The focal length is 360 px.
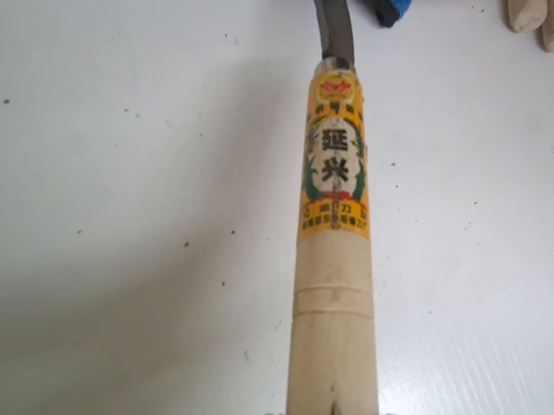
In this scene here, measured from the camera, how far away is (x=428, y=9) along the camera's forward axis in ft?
0.745

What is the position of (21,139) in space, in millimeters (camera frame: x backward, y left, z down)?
(-153, 92, -23)

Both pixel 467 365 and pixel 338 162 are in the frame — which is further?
pixel 467 365

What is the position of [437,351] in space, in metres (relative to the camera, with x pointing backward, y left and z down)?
(-0.173, -0.084, 0.070)

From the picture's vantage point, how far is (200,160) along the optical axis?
166 millimetres

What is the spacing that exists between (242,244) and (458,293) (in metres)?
0.120

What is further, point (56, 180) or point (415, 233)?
point (415, 233)

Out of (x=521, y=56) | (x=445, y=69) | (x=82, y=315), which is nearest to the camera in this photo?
(x=82, y=315)

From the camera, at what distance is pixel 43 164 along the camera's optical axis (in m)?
0.152

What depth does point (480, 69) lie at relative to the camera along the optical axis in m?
0.228

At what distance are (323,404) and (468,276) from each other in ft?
0.499

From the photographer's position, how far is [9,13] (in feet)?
0.535

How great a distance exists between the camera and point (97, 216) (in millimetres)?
152

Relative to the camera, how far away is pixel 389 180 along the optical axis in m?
0.189

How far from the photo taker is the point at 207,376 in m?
0.147

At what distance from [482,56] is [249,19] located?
6.17 inches

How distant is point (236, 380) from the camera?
0.149 m

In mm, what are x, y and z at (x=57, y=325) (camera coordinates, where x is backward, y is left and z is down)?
(-140, 76, 40)

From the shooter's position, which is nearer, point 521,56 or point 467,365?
point 467,365

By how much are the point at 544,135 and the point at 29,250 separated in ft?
0.967

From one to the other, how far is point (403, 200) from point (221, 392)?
0.407ft

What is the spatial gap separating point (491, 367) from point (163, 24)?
231 millimetres

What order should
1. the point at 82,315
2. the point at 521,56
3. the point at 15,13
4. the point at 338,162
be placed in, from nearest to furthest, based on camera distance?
the point at 338,162, the point at 82,315, the point at 15,13, the point at 521,56
